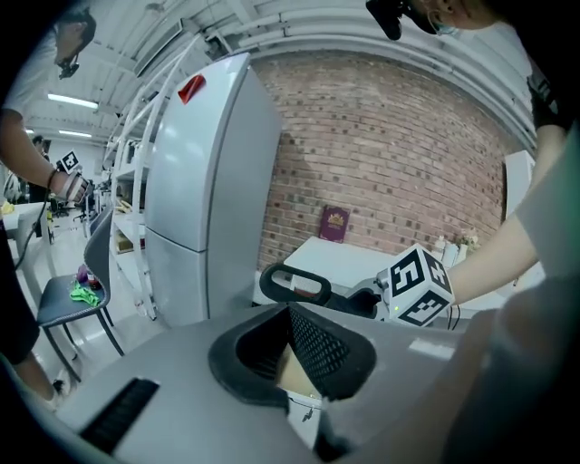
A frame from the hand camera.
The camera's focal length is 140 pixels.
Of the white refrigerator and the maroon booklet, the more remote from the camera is the maroon booklet.
